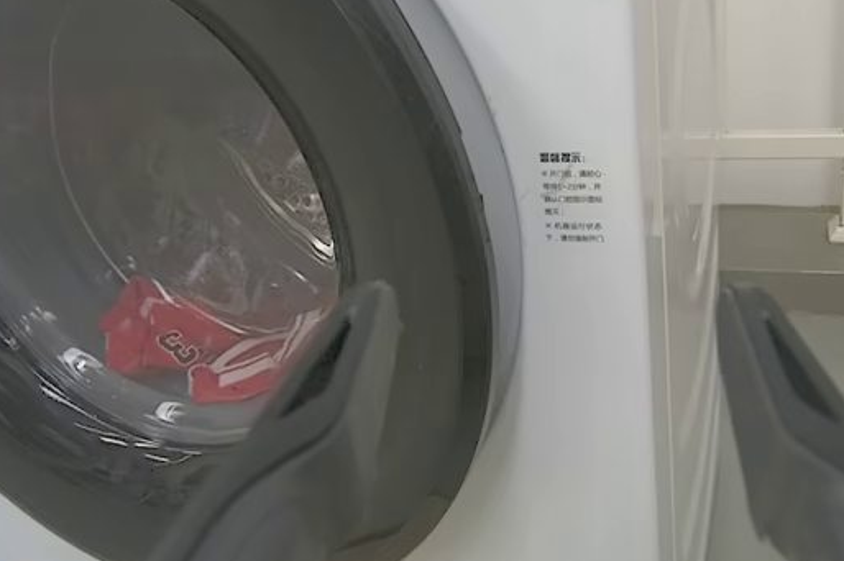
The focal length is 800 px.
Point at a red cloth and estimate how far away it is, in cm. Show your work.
Pixel: (163, 328)
Edge pixels: (196, 400), (213, 311)
Apparent size = √((213 − 196)² + (400 − 311)²) = 91 px
True size ≈ 6.5 cm
Depth = focal length × true size ÷ apparent size = 800 × 6.5 ÷ 91 = 57.1 cm
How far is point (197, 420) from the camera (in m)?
0.533
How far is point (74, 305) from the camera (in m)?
0.570
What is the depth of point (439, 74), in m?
0.344
